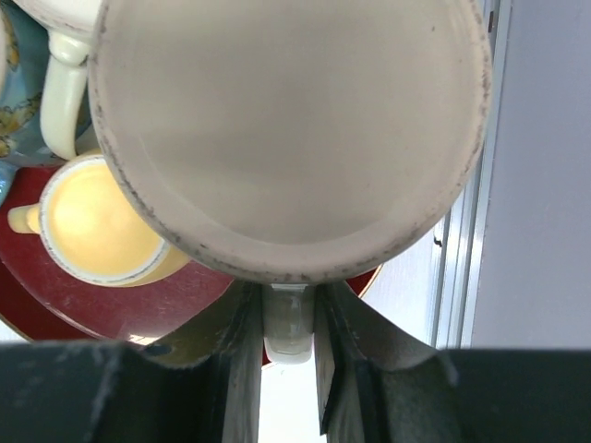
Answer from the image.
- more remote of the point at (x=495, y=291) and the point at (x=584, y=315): point at (x=495, y=291)
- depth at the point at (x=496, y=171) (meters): 0.352
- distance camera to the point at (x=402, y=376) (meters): 0.042
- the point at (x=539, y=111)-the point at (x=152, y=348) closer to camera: point at (x=152, y=348)
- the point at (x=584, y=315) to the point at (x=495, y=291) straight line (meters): 0.092
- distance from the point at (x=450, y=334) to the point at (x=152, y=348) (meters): 0.330
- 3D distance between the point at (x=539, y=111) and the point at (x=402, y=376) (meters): 0.336
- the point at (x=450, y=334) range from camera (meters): 0.350
